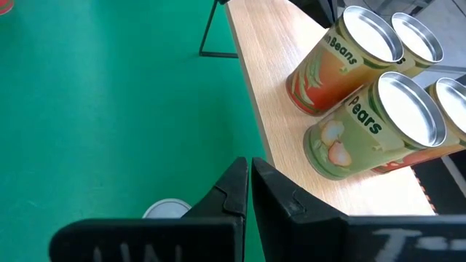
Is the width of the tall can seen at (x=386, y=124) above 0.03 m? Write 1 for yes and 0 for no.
1
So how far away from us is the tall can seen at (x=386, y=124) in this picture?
Roughly 17.5 cm.
